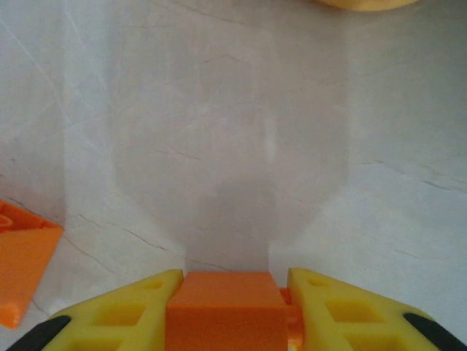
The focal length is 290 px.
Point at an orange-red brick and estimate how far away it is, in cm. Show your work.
Position in the image: (223, 296)
Endpoints: (166, 311), (287, 311)
Span in the image = 287 - 166 = 121 px
True span ≈ 2.9 cm
Distance = focal length * true span / span in the image = 290 * 2.9 / 121 = 7.0 cm
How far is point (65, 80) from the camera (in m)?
0.110
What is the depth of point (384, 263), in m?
0.101
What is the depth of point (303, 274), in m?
0.084
